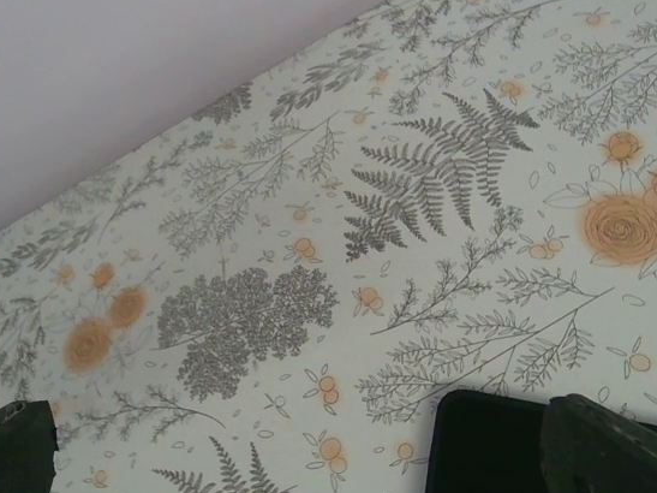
Q1. Could you figure out which of the spot at pixel 1,392 and the spot at pixel 521,313 is farther away?
A1. The spot at pixel 1,392 is more distant.

Q2. So how far away from us is the spot at pixel 453,235 in this picture? No need to be exact.
A2. It's 34 cm away.

Q3. Which sits in front relative to the camera, the spot at pixel 33,269 or the spot at pixel 587,217?
A3. Going with the spot at pixel 587,217.

Q4. Estimate the distance that separates the spot at pixel 1,392 and the spot at pixel 453,235. No need to be exact.
A4. Approximately 35 cm.

